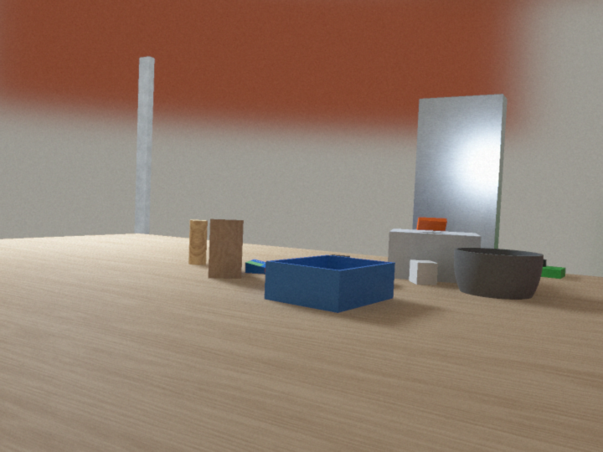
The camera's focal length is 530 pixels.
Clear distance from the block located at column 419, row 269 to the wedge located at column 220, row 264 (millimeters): 273
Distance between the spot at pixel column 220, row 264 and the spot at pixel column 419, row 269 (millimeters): 308
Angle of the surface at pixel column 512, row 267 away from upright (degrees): 3
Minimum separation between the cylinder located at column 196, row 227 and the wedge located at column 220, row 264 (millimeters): 56
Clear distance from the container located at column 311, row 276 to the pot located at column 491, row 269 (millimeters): 121
